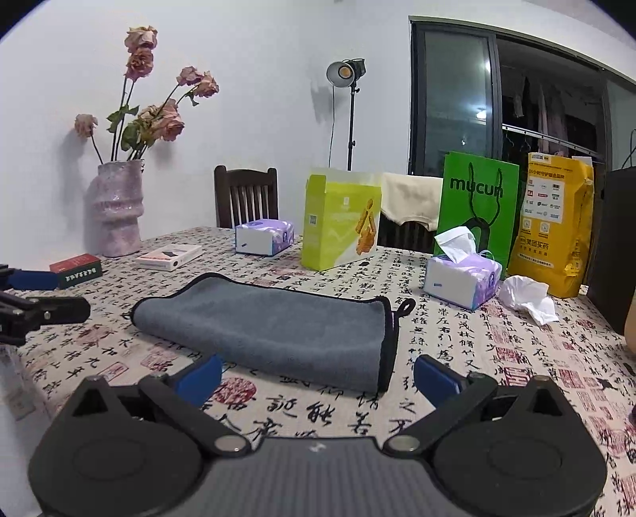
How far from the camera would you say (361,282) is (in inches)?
20.17

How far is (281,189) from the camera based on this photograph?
59.95 inches

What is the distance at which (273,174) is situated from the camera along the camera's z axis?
1.361 m

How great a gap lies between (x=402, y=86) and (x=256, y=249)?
5.985 ft

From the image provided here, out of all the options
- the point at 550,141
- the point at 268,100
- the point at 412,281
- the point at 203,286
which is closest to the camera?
the point at 203,286

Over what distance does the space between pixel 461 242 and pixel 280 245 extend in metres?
0.391

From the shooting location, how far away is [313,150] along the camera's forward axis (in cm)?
175.8

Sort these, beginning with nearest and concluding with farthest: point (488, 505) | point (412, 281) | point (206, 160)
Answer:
1. point (488, 505)
2. point (412, 281)
3. point (206, 160)

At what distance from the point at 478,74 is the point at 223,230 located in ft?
6.830

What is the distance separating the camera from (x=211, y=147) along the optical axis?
983mm

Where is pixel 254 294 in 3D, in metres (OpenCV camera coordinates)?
(-0.090, 0.011, 0.399)

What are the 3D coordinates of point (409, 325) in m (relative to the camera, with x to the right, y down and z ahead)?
(0.114, 0.051, 0.364)

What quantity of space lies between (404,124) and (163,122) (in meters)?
1.746

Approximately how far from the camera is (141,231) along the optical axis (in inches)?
30.68

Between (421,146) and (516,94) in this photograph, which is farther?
(516,94)

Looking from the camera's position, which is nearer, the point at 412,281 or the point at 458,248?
the point at 458,248

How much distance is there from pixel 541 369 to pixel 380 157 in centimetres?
188.1

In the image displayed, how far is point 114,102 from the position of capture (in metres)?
0.540

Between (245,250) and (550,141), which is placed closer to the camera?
(245,250)

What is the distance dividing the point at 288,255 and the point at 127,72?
0.566 meters

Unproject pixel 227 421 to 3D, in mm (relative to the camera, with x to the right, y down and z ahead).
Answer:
(-70, 102, 199)

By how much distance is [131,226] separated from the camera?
24.52 inches

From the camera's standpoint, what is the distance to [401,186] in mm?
1385
